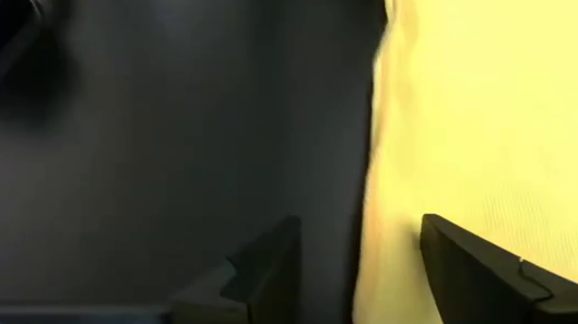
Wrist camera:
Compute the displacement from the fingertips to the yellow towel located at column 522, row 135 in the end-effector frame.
Right by 7.0cm / up by 1.7cm / forward by 4.5cm.
